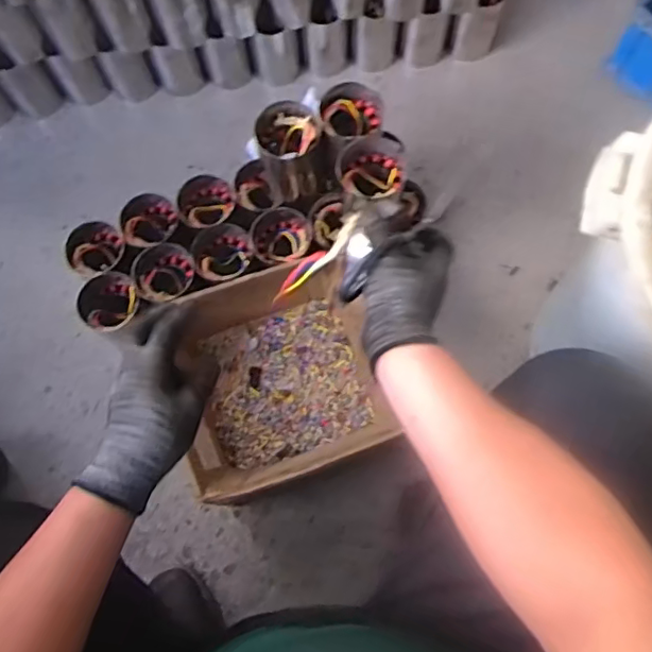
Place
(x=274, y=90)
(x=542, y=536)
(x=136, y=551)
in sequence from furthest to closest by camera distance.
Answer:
(x=274, y=90) → (x=136, y=551) → (x=542, y=536)

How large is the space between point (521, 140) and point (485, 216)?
176 mm

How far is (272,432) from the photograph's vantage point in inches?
36.12

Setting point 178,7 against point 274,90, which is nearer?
point 178,7

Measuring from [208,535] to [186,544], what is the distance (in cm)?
3.4

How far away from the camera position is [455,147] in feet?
3.563

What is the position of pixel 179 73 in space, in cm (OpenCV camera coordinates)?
(-26.6, -46.0, 109.5)

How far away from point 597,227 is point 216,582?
27.09 inches

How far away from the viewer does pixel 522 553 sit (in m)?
0.404

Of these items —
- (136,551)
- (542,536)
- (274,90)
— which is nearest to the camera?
(542,536)

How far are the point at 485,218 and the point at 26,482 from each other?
0.834 meters

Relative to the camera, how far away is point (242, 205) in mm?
954

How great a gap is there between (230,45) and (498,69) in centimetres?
50.0

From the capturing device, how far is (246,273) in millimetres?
890

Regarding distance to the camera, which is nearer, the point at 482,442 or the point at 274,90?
the point at 482,442

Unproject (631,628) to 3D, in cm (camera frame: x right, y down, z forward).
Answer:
(17.7, 17.5, 34.7)

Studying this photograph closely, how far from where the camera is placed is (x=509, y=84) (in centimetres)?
112.2

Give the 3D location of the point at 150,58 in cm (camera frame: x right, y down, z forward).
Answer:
(-30.8, -46.7, 105.0)

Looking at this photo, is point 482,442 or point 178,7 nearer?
point 482,442

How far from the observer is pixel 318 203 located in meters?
0.922

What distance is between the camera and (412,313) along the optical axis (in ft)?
1.720

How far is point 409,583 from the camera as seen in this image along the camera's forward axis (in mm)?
528

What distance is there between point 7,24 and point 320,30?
495 mm
